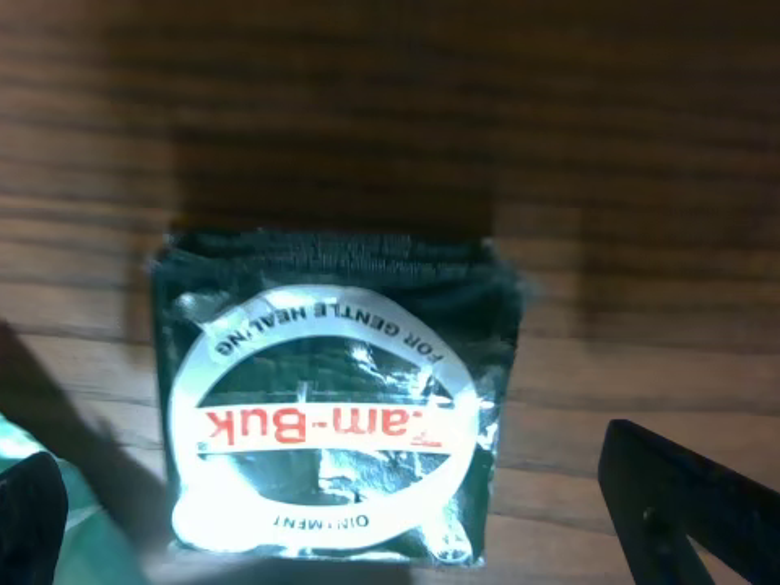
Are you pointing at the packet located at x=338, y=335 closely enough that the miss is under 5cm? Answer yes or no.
Yes.
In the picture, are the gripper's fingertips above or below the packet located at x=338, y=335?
Below.
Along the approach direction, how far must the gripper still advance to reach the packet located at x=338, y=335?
8mm.
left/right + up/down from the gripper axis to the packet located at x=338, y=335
Right by 4mm / up by 26mm.
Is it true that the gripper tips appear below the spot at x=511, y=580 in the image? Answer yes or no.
No.
